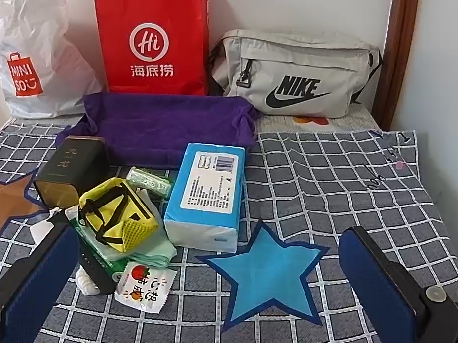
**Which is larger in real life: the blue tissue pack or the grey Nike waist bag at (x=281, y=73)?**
grey Nike waist bag

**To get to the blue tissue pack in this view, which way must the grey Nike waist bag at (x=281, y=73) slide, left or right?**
left

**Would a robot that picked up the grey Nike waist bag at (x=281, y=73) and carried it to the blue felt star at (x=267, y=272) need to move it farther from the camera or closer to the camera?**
closer

